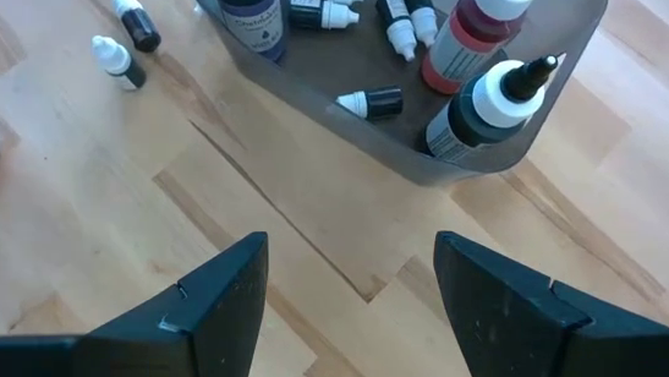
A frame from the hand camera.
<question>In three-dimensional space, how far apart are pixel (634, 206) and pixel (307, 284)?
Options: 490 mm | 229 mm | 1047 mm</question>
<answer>229 mm</answer>
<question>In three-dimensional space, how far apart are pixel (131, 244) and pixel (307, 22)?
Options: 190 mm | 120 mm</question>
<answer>190 mm</answer>
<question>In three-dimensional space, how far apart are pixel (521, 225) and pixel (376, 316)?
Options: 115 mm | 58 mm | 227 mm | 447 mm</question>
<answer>115 mm</answer>
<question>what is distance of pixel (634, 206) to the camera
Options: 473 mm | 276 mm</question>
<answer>276 mm</answer>
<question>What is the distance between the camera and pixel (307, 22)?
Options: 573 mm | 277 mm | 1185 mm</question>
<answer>277 mm</answer>
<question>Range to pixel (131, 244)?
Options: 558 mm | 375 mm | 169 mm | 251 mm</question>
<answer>251 mm</answer>
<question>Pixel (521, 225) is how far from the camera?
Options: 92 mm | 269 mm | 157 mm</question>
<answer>269 mm</answer>
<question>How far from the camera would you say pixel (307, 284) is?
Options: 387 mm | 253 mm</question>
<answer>253 mm</answer>
